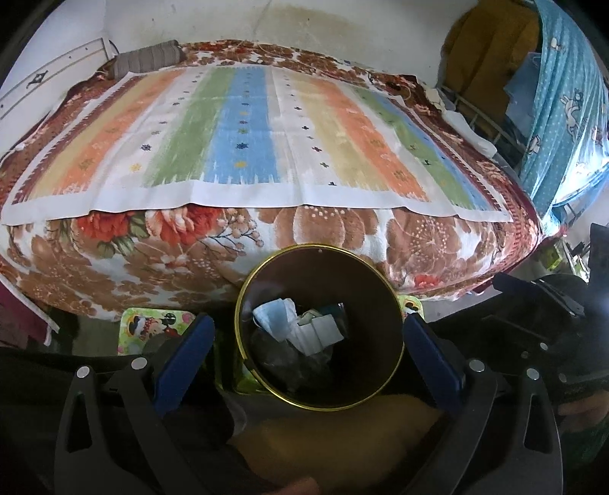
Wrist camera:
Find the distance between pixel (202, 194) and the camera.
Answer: About 0.294 m.
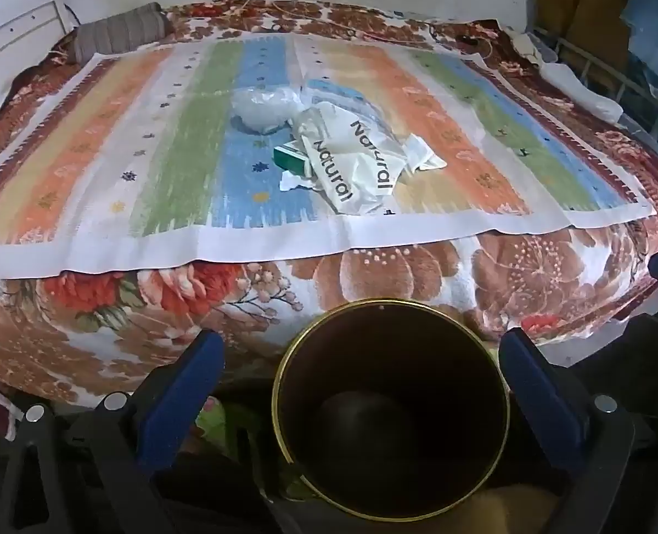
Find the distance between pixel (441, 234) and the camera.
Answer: About 0.375 m.
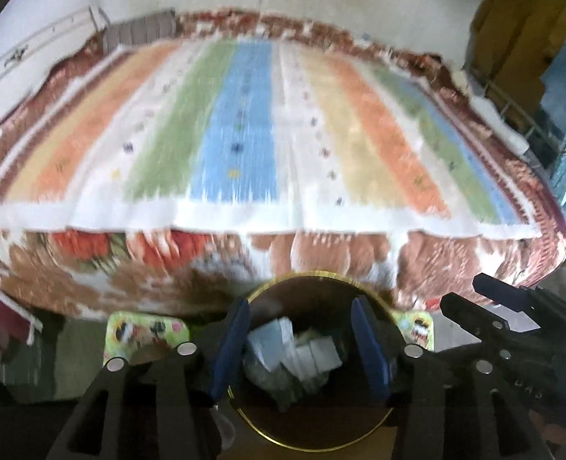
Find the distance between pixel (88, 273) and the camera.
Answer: About 0.296 m.
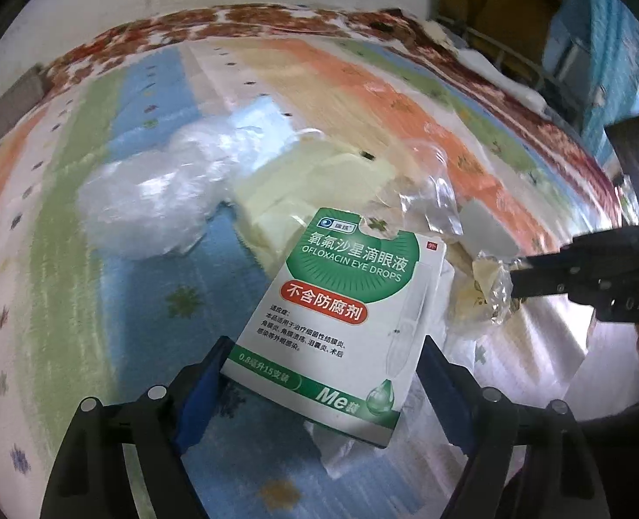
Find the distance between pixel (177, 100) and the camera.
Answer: About 0.269 m.
